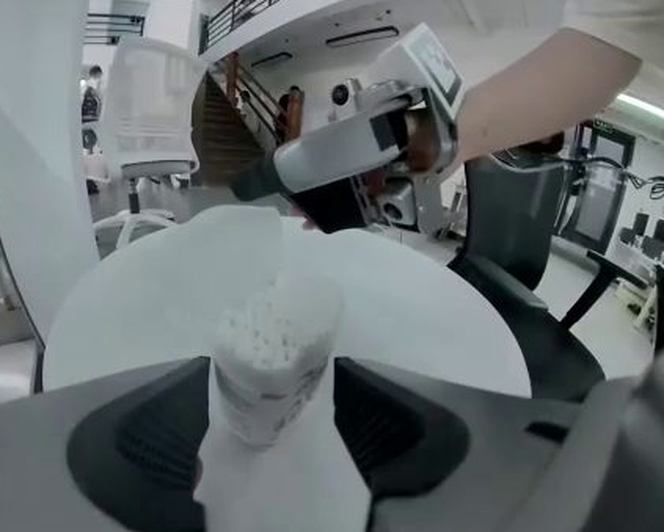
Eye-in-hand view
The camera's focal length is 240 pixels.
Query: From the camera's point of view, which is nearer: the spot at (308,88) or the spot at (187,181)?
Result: The spot at (187,181).
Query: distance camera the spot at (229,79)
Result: 11.1 ft.
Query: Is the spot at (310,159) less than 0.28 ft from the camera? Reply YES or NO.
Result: NO.
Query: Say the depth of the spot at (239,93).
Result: 11.7 ft.
